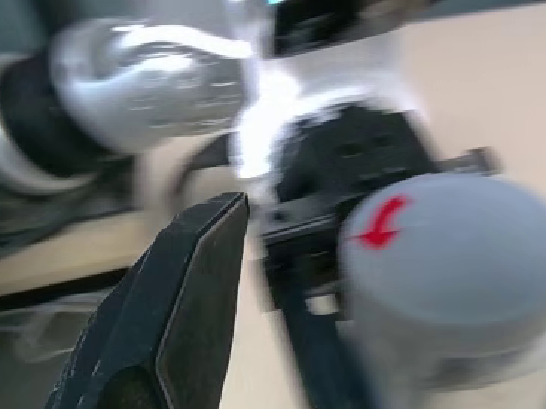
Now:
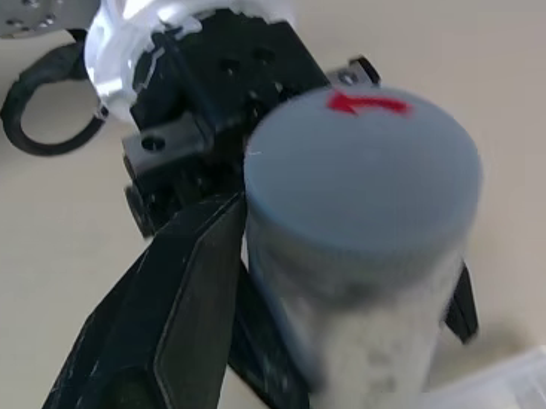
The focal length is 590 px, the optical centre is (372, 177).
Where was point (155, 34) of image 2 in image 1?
[294, 124]
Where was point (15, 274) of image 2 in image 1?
hidden
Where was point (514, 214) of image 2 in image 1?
out of view
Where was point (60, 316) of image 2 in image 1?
hidden
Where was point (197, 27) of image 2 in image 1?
[331, 117]
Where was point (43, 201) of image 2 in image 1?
hidden
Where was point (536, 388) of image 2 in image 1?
out of view
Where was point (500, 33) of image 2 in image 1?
out of view
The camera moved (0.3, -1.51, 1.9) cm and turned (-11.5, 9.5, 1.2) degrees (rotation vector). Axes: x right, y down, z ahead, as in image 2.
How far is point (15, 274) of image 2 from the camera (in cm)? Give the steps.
In image 1: hidden, so can't triangulate
Depth ≈ 32.1 cm
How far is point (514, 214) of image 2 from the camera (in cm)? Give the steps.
In image 1: out of view, so can't triangulate
Depth ≈ 37.7 cm
